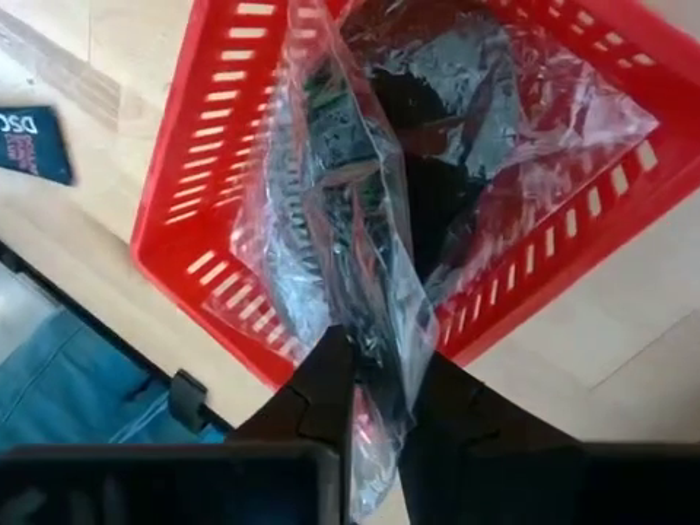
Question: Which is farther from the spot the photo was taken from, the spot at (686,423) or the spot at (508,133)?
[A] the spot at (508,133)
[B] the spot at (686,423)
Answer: [B] the spot at (686,423)

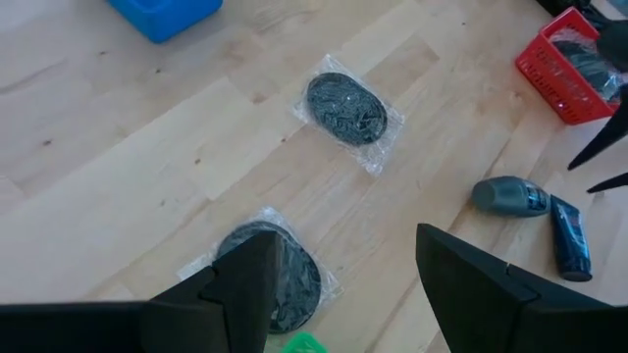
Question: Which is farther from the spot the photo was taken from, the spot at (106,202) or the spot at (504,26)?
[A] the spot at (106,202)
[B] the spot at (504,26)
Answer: [B] the spot at (504,26)

